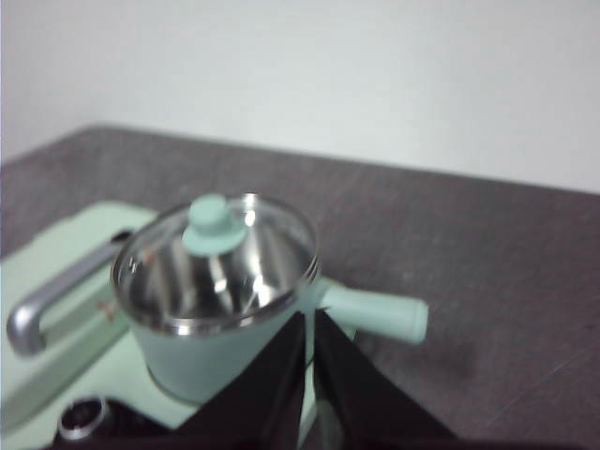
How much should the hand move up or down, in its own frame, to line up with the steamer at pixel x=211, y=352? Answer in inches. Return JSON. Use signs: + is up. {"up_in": -4.3}
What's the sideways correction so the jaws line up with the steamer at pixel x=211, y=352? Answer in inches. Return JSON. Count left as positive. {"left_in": 2.5}
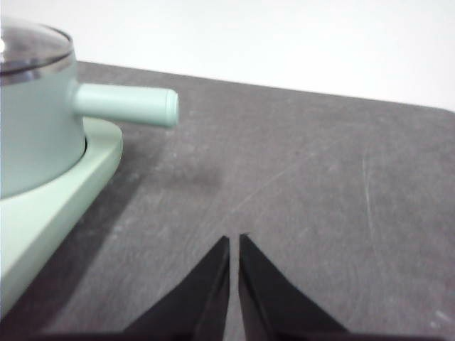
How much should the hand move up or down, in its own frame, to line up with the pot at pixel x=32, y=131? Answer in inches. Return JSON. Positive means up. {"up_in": 0.6}
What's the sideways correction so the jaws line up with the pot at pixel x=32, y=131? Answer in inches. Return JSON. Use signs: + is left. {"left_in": 5.6}
